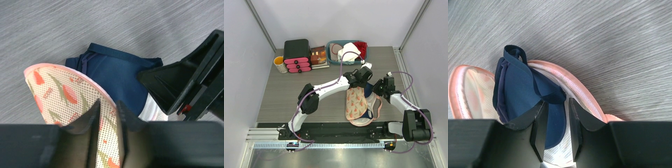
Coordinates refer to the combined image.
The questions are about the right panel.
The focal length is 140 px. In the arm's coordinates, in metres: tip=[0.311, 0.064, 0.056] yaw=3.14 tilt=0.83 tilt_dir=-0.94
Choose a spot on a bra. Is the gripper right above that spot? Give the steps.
Bra: pixel (514, 87)
Going straight down, the gripper lands at: (557, 100)
Error right in the picture ≈ -0.068 m
Error up in the picture ≈ 0.005 m
Picture right, in the arm's axes = (cos(yaw), sin(yaw)) = (cos(3.14), sin(3.14)) = (-1.000, 0.002)
Picture up, in the arm's axes = (-sin(yaw), cos(yaw)) = (-0.002, -1.000)
Move = error right · picture right + error up · picture up = -0.068 · (-1.000, 0.002) + 0.005 · (-0.002, -1.000) = (0.068, -0.005) m
New position = tip + move = (0.311, 0.064) + (0.068, -0.005) = (0.379, 0.059) m
Length of the move = √(0.068² + (-0.005)²) = 0.068 m
Lined up (within 0.02 m)? 0.068 ≥ 0.02, so no
